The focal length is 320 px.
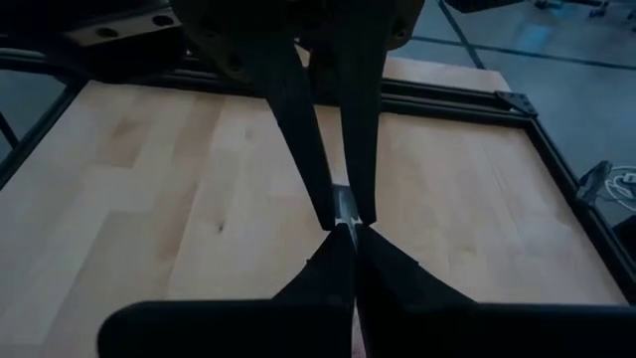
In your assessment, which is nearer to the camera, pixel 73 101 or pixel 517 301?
pixel 517 301

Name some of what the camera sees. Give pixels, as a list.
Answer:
- bag (342, 199)

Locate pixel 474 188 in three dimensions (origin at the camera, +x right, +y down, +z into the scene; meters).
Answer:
(0.218, 0.011, 0.455)

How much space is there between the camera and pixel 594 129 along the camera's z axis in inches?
82.53

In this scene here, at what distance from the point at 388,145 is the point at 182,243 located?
0.310m

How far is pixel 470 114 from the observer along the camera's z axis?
1.791 ft

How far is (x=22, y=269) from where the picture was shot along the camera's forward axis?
299 millimetres

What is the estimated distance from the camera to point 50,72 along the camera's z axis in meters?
0.468

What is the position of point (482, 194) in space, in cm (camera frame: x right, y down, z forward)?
(22.6, 1.9, 44.9)

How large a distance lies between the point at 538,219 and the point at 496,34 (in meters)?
3.026

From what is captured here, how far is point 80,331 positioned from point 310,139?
29.8cm

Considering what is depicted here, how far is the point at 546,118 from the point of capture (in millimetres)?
2099

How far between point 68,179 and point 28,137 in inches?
3.63

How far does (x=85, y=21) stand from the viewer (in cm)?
10.5

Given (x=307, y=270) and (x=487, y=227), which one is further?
(x=487, y=227)

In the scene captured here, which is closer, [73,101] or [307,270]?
[307,270]

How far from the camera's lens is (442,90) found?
571 millimetres

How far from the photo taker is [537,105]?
7.153 ft
